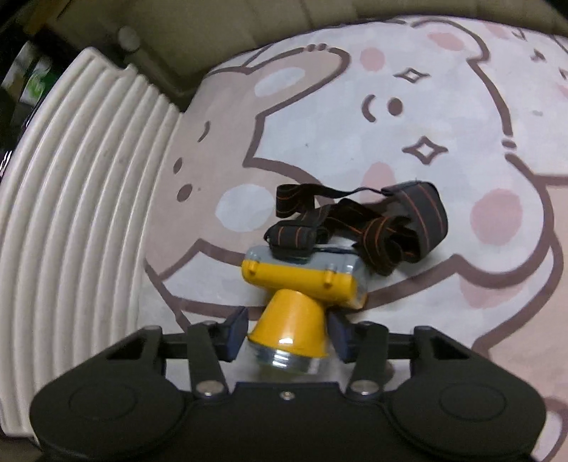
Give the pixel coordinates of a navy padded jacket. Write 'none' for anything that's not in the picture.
none

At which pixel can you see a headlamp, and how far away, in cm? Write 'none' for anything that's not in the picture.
(301, 284), 13.5 centimetres

